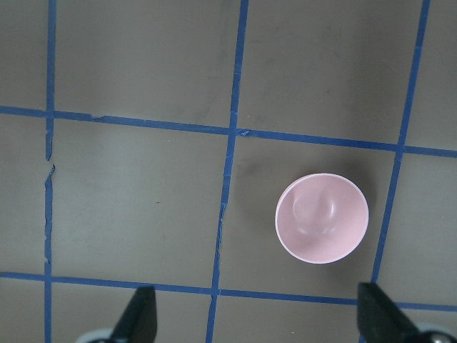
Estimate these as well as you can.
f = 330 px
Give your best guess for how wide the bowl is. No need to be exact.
12 cm
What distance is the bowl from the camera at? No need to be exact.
47 cm
